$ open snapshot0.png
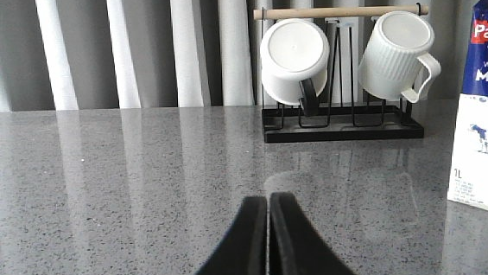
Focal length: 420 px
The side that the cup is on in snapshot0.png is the right.
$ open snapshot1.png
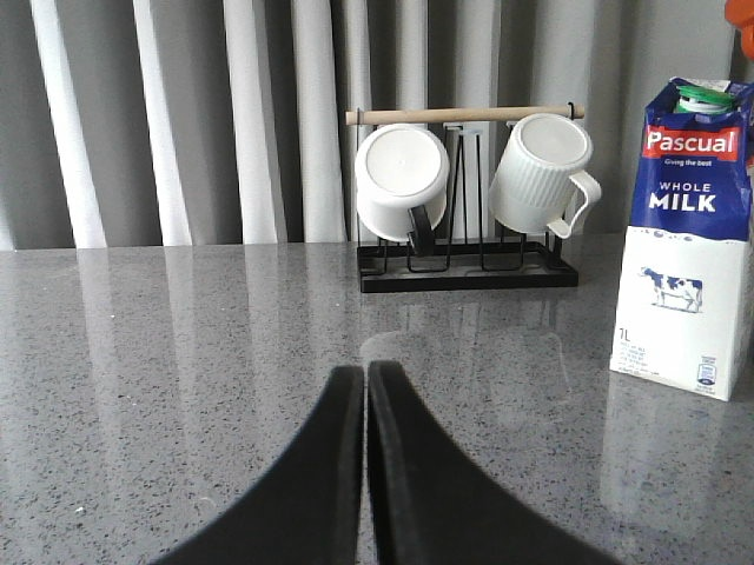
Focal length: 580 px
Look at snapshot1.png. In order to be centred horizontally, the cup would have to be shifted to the left.
